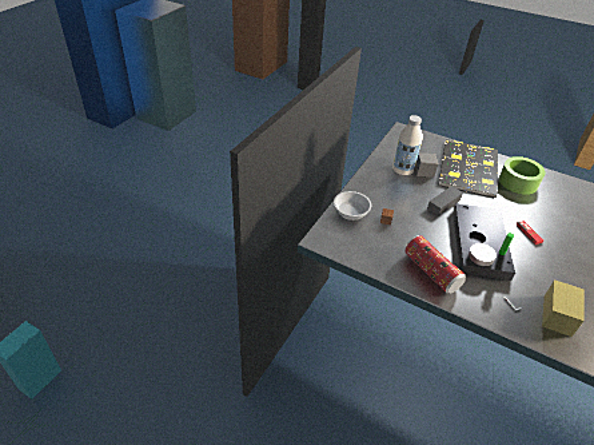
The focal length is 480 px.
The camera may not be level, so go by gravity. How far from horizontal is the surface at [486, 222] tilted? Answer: About 0 degrees
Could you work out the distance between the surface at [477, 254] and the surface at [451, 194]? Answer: About 9 inches
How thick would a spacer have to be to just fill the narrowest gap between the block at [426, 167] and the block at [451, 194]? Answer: About 3 inches
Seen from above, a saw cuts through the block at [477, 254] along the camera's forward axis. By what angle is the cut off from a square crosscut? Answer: About 81 degrees
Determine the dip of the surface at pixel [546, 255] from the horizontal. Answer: About 0 degrees
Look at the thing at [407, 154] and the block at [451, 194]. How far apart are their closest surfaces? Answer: About 4 inches
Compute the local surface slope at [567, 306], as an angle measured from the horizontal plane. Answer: About 1 degree
